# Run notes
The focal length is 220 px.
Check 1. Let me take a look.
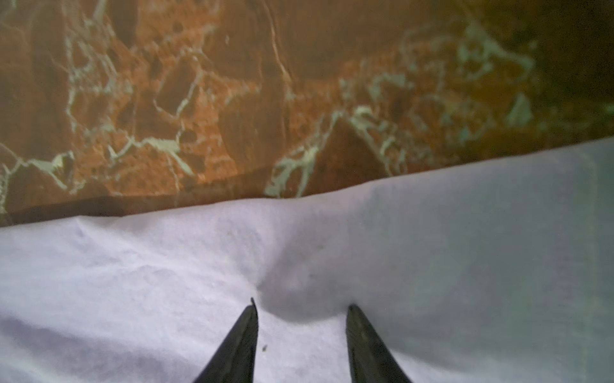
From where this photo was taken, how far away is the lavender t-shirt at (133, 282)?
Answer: 12.1 cm
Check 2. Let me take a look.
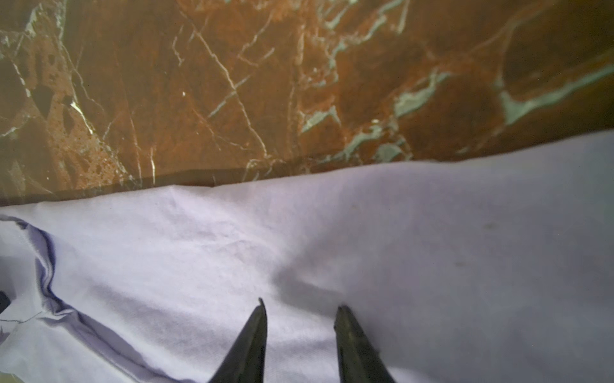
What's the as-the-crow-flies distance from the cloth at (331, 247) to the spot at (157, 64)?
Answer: 12.5 cm
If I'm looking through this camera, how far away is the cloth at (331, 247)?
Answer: 9.0 cm
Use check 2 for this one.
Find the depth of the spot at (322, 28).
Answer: 8.2 cm
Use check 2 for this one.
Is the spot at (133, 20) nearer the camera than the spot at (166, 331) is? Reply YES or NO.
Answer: YES
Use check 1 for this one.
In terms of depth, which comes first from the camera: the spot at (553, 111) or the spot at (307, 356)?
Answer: the spot at (553, 111)
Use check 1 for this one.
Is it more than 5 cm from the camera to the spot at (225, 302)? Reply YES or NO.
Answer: YES
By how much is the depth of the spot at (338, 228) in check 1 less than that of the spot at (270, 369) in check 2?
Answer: 2.6 cm
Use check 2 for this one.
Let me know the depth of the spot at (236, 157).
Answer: 10.5 cm
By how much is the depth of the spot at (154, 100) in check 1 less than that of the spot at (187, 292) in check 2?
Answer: 2.4 cm
